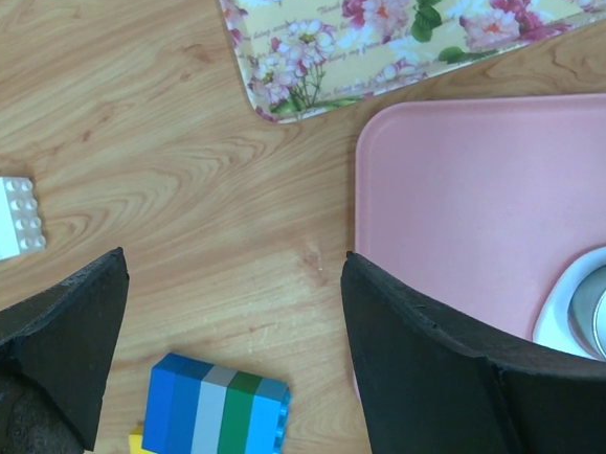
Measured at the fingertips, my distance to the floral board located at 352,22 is 233 millimeters.
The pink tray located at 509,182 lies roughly 230 millimeters from the fingertips.
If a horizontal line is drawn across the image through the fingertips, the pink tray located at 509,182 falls above it.
